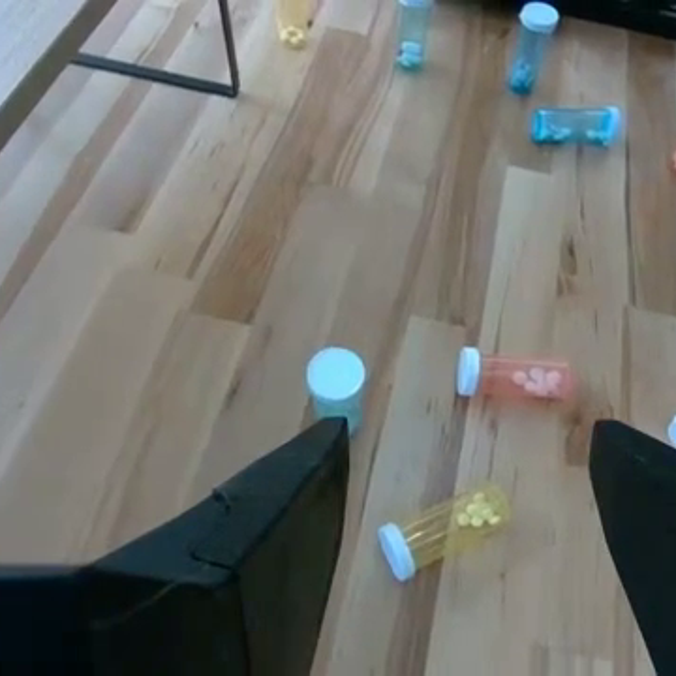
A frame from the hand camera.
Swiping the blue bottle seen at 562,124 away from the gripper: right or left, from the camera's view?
right
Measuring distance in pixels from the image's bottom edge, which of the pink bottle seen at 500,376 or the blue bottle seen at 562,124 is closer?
the pink bottle
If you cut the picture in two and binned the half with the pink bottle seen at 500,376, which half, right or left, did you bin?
right
